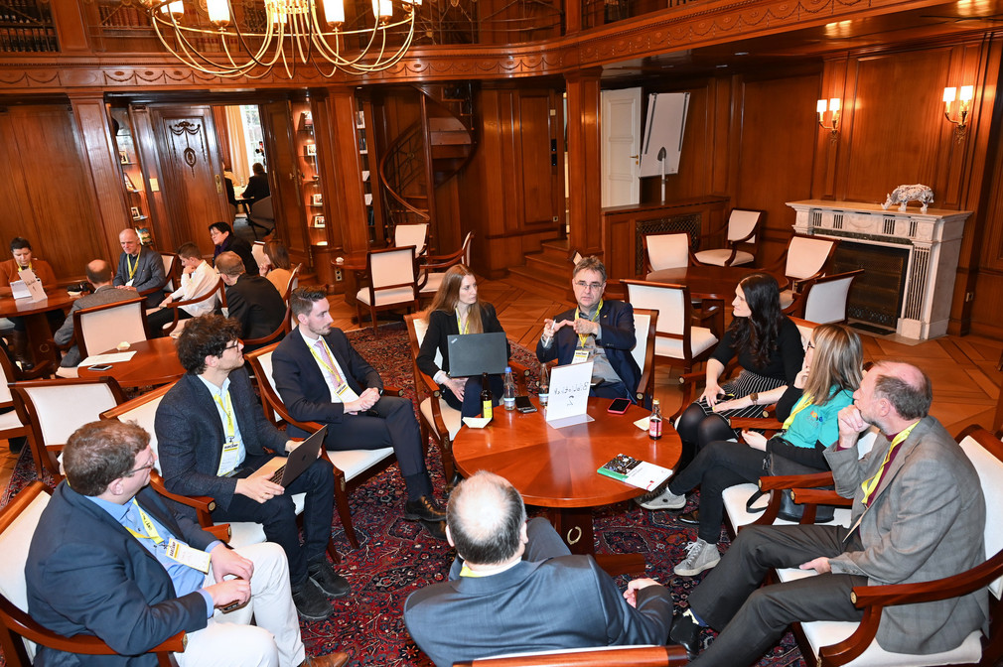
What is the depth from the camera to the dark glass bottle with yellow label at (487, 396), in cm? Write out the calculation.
Opposite edges: (485, 372), (487, 420)
True size across the line of sight ≈ 24.0 cm
Size in pixels = √((487 - 485)² + (420 - 372)²) = 48 px
Focal length ≈ 640 px
Depth = focal length × true size / size in pixels = 640 × 24.0 / 48 = 320.0 cm
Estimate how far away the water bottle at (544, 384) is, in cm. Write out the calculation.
Opposite edges: (544, 363), (543, 406)
True size across the line of sight ≈ 23.9 cm
Size in pixels = √((544 - 543)² + (406 - 363)²) = 43 px
Depth = focal length × true size / size in pixels = 640 × 23.9 / 43 = 355.7 cm
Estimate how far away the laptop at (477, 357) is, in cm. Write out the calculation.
Opposite edges: (447, 355), (508, 355)
True size across the line of sight ≈ 32.3 cm
Size in pixels = 508 - 447 = 61 px
Depth = focal length × true size / size in pixels = 640 × 32.3 / 61 = 338.9 cm
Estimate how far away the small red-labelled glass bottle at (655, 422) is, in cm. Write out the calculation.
Opposite edges: (657, 400), (654, 439)
True size across the line of sight ≈ 18.3 cm
Size in pixels = √((657 - 654)² + (439 - 400)²) = 39 px
Depth = focal length × true size / size in pixels = 640 × 18.3 / 39 = 300.3 cm
